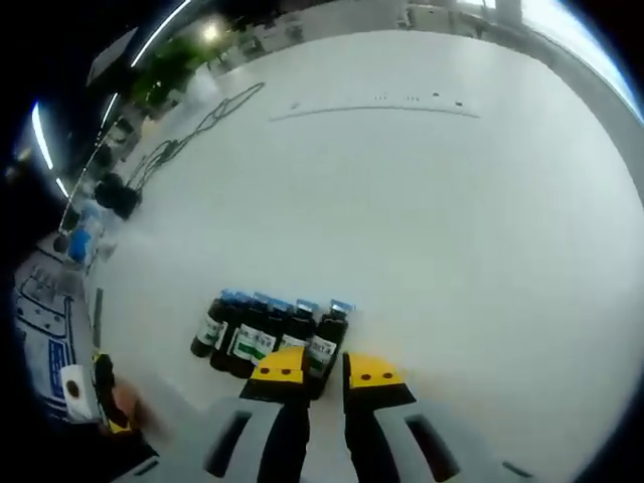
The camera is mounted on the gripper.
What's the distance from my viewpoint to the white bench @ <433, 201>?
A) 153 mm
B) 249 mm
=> A)
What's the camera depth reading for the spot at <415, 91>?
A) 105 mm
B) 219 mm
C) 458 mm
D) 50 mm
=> B)
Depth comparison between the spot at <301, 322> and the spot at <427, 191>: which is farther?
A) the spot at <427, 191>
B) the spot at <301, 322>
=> A)
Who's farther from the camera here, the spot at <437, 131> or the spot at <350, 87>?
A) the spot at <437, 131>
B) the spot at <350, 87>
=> B)
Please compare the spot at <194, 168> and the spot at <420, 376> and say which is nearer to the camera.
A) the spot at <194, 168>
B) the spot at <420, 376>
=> B)
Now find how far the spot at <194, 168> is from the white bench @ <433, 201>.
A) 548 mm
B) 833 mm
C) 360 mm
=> C)
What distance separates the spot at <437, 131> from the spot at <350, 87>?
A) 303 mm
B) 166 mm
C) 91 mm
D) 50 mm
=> B)
